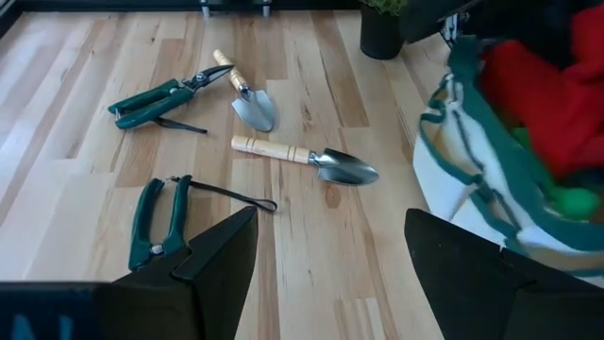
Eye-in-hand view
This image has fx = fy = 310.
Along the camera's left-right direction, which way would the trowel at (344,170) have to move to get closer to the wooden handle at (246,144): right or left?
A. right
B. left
B. left
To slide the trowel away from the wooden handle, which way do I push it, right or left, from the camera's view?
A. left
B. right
B. right
